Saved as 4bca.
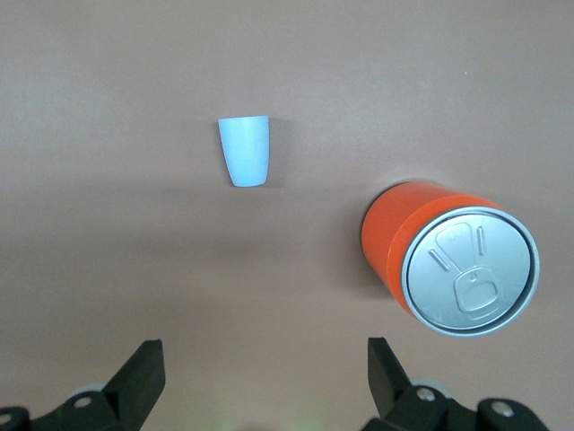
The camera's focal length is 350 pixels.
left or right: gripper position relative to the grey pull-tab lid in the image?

left

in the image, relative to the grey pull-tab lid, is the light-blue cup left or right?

left

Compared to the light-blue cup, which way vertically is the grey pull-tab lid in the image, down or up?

down

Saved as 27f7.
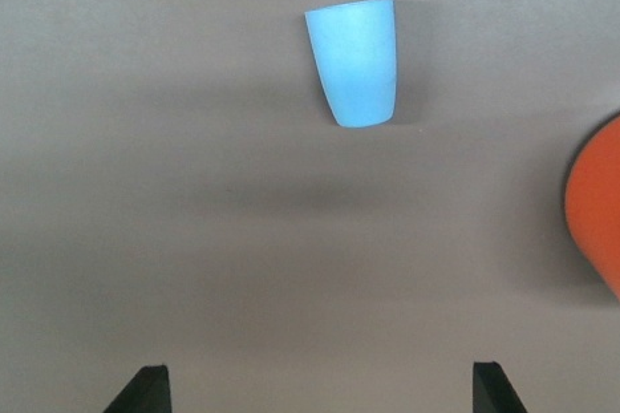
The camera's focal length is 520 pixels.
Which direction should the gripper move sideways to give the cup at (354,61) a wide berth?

left

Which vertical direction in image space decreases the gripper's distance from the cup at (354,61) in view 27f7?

up

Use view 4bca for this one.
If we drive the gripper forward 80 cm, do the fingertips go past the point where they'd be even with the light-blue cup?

Yes

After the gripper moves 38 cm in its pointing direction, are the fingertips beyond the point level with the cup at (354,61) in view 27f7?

Yes

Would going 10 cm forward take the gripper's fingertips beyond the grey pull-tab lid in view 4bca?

No

